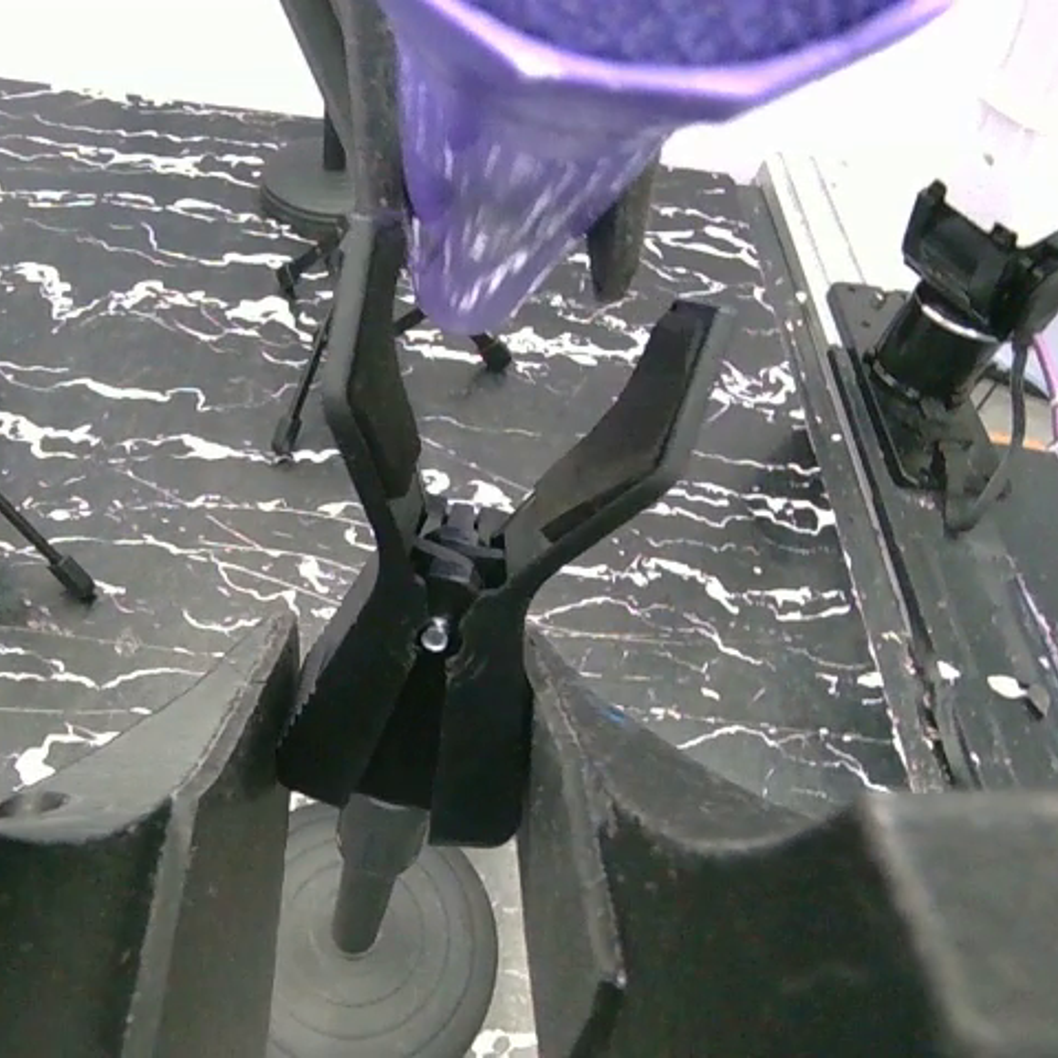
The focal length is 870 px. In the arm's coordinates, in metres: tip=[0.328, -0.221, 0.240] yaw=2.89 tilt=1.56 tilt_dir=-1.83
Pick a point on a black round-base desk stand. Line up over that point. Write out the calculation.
Black round-base desk stand: at (358, 964)
Spot straight below the gripper: (360, 921)
Gap right in the image ≈ 0.001 m
Gap up in the image ≈ -0.001 m
Image right, in the arm's axes = (cos(yaw), sin(yaw)) = (cos(2.89), sin(2.89)) = (-0.969, 0.249)
Image up, in the arm's axes = (-sin(yaw), cos(yaw)) = (-0.249, -0.969)
Move = gap right × image right + gap up × image up = 0.001 × (-0.969, 0.249) + (-0.001) × (-0.249, -0.969) = (-0.001, 0.001) m
Target = tip + move = (0.328, -0.221) + (-0.001, 0.001) = (0.327, -0.220) m
Length of the move = √((-0.001)² + 0.001²) = 0.001 m
Lined up before the move (within 0.02 m)? 0.001 < 0.02, so yes
